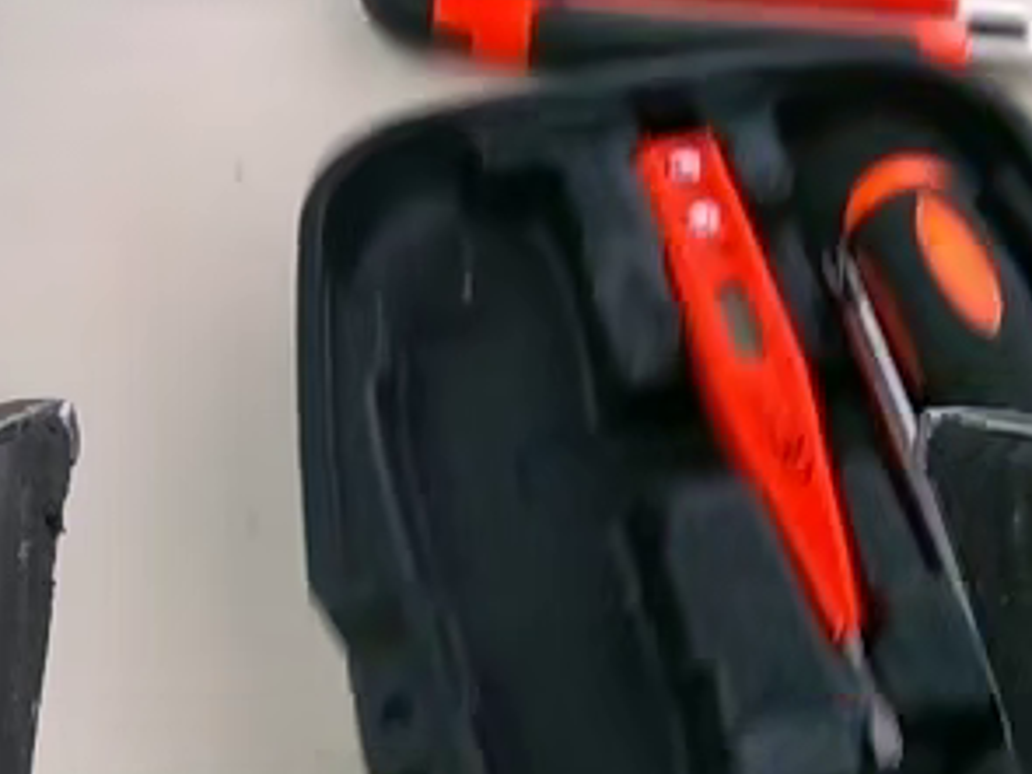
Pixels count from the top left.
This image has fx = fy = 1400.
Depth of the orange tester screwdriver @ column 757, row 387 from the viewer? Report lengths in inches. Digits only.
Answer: 9.2
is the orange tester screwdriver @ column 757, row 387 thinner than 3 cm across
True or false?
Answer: True
